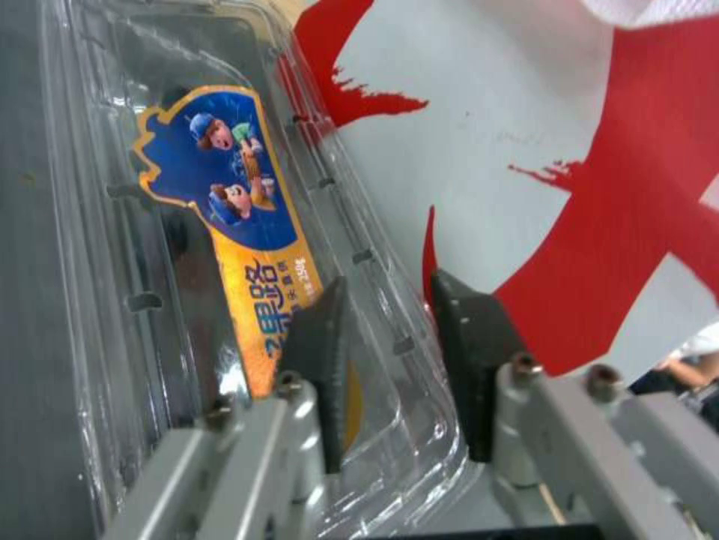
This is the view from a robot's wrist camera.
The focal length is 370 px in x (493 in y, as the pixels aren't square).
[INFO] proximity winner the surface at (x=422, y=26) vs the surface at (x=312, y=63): the surface at (x=422, y=26)
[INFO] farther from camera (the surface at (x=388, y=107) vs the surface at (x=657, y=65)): the surface at (x=388, y=107)
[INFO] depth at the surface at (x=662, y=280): 17.4 cm
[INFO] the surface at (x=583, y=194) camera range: 18.5 cm
